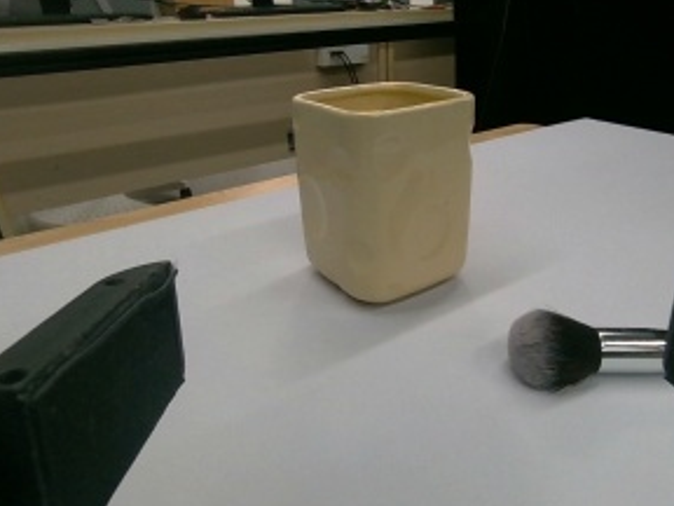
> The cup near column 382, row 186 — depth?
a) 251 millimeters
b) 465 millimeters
a)
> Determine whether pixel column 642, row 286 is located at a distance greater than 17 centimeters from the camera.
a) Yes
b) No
a)
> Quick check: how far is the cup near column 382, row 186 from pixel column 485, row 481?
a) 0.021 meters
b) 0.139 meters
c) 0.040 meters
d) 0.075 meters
b)
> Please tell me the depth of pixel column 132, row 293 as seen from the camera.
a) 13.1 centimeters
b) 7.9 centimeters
b)
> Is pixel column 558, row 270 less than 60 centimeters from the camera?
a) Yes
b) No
a)
